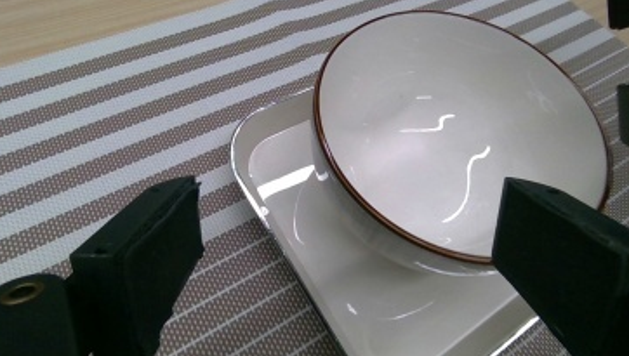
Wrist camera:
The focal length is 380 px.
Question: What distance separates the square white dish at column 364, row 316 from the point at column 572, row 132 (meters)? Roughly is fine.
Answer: 0.12

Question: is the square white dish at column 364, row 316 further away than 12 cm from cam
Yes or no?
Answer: Yes.

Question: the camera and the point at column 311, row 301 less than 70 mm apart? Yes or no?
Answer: No.

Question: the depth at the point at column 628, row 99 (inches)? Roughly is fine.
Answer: 5

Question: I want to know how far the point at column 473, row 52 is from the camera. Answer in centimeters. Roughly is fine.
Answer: 17

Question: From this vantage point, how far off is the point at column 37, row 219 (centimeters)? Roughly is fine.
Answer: 18

